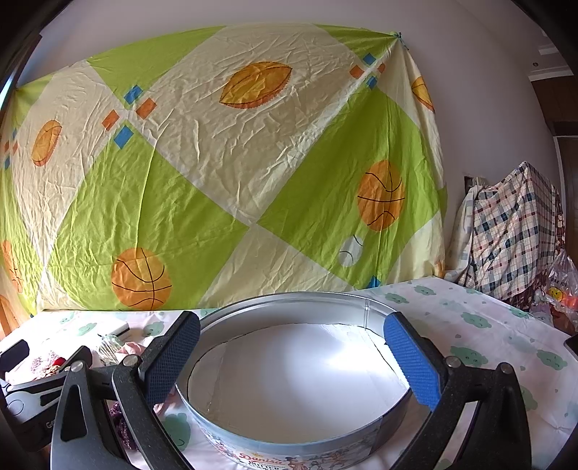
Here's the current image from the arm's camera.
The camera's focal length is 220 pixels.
From the lens, the spot at pixel 155,117 is about three hundred fourteen millimetres away.
The distance from the camera to the spot at pixel 454,97 comes out to four hundred seventy-six millimetres.
The straight-line distance between the spot at pixel 416,352 and the spot at pixel 155,117 is four hundred ninety-seven millimetres.
The range from the camera to the spot at pixel 398,345 is ninety-two millimetres.
